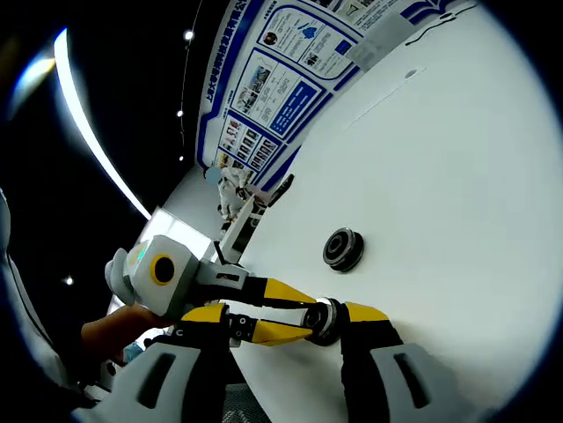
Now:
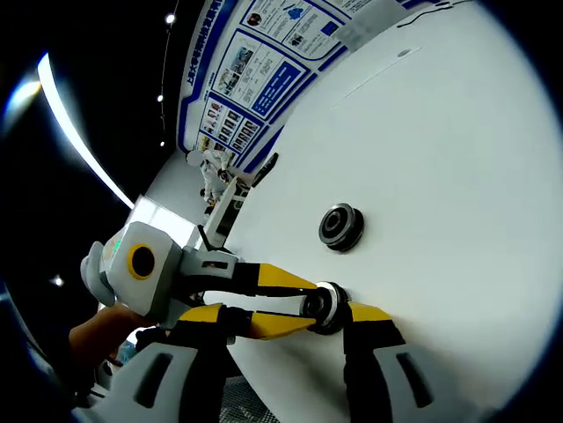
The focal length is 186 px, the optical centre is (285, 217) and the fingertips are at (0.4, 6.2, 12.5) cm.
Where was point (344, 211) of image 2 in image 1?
[345, 235]
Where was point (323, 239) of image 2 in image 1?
[326, 260]
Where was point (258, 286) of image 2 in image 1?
[264, 298]
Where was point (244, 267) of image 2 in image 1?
[253, 280]
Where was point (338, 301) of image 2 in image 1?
[334, 315]
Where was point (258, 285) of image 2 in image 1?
[264, 297]
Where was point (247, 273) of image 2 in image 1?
[255, 286]
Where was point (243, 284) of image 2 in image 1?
[251, 295]
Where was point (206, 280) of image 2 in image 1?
[219, 290]
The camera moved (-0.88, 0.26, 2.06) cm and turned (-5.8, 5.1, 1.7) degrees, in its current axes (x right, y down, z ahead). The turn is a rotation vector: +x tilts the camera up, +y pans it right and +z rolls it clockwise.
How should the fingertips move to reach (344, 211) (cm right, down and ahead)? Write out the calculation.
In image 1: (345, 235)
Lens distortion: too large to triangulate
Estimated depth: about 16.0 cm
Right of the camera: about 5.3 cm
Down from the camera: about -0.5 cm
From the fingertips = (right, down, depth) - fingertips = (5.3, -0.5, 16.0) - (0.4, 6.2, 12.5) = (4.9, -6.7, 3.5) cm
If I closed now, would that point be between the fingertips? no
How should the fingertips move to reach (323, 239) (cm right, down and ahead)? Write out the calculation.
In image 1: (326, 260)
Lens distortion: too large to triangulate
Estimated depth: about 16.8 cm
Right of the camera = (x - centre x) * depth / focal length = (323 - 285) * 16.8 / 186 = 3.4 cm
Down from the camera = (y - centre y) * depth / focal length = (239 - 217) * 16.8 / 186 = 2.0 cm
From the fingertips = (right, down, depth) - fingertips = (3.4, 2.0, 16.8) - (0.4, 6.2, 12.5) = (3.0, -4.2, 4.3) cm
If I closed now, would that point be between the fingertips? no
